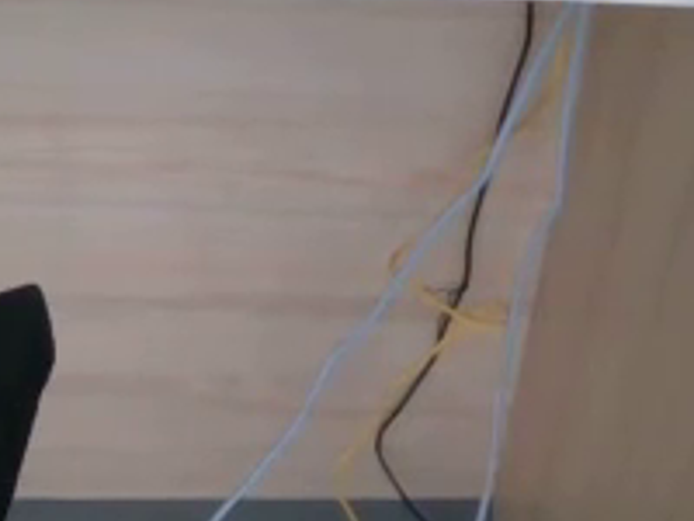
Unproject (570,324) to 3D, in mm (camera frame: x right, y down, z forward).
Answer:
(176, 51, 894)

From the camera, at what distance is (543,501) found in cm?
98.5

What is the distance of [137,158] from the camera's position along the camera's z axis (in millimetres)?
969

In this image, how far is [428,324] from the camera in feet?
3.583

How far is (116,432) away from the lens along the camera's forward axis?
1.208 meters

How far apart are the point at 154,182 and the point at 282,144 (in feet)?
0.381

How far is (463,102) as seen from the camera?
922mm

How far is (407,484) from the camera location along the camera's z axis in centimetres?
125.3

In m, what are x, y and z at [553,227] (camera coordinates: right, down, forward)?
(0.172, -0.026, 0.955)

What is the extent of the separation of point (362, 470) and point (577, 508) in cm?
43.1

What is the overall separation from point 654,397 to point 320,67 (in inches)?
14.99

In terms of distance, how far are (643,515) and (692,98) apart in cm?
25.0

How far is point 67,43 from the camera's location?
0.899 metres

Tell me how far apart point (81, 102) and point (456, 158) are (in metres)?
0.301

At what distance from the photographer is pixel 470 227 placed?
1001mm

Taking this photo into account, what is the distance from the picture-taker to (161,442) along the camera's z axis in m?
1.221

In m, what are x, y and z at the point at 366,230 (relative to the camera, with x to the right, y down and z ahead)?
(0.018, -0.024, 1.014)
